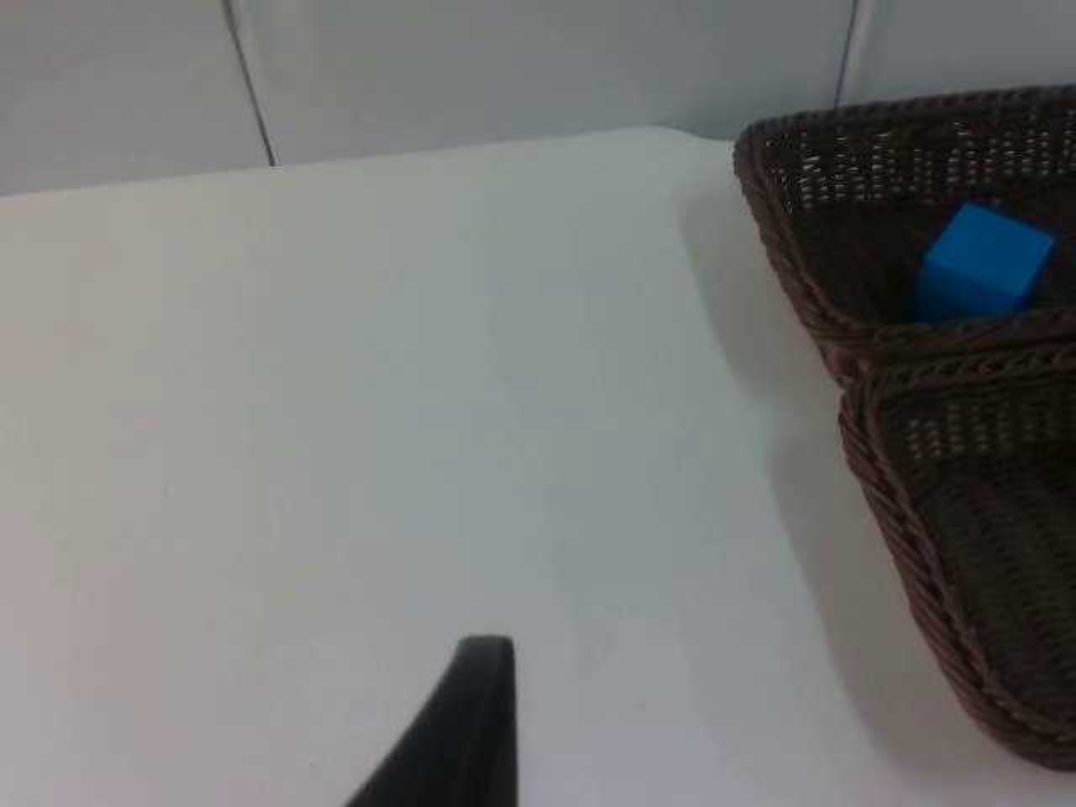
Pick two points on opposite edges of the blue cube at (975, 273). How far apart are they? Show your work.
Actual size ≈ 5.0 cm
Edges: (929, 255), (1028, 295)
Size in pixels = √((1028 − 929)² + (295 − 255)²) = 107 px
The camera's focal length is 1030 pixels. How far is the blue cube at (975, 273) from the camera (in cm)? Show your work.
Distance from the camera = focal length × actual size / size in pixels = 1030 × 5.0 / 107 = 48.1 cm
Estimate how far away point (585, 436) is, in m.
0.54
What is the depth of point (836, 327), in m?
0.49
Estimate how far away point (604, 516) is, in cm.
50.5
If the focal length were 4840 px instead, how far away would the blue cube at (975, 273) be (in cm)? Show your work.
Distance from the camera = focal length × actual size / size in pixels = 4840 × 5.0 / 107 = 226.2 cm
